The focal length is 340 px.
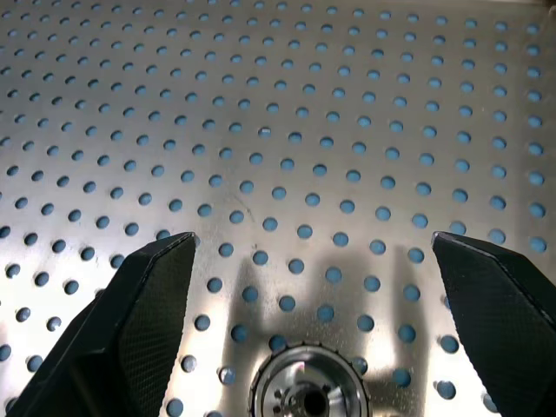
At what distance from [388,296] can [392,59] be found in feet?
0.440

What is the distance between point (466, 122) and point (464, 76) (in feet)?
0.104

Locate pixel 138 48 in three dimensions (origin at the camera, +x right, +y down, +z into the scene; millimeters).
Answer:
(-85, -101, 213)

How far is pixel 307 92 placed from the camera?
189mm

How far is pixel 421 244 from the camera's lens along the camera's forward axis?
15.0cm

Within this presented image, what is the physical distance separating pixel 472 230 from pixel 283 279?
0.087 metres

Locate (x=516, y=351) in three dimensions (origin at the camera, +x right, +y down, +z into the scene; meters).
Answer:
(0.048, 0.028, 0.067)

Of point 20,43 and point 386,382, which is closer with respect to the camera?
point 386,382

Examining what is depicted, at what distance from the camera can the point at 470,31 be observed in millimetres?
200

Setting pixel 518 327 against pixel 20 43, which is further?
pixel 20 43

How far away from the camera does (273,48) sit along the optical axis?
203 millimetres

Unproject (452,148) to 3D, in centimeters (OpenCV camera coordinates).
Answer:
(8.9, -3.0, 17.0)

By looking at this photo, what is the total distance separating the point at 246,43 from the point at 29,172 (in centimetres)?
14.2

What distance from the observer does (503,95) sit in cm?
18.2

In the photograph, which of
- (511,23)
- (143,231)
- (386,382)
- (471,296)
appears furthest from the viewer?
(511,23)

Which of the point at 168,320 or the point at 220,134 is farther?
the point at 220,134

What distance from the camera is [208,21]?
215mm

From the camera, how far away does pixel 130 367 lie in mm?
62

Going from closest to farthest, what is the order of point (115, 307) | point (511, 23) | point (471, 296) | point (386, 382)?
point (115, 307) < point (471, 296) < point (386, 382) < point (511, 23)

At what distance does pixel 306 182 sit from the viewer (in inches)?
6.49

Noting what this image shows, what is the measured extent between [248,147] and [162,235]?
6.1cm

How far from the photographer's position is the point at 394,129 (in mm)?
175

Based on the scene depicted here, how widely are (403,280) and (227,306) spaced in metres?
0.075
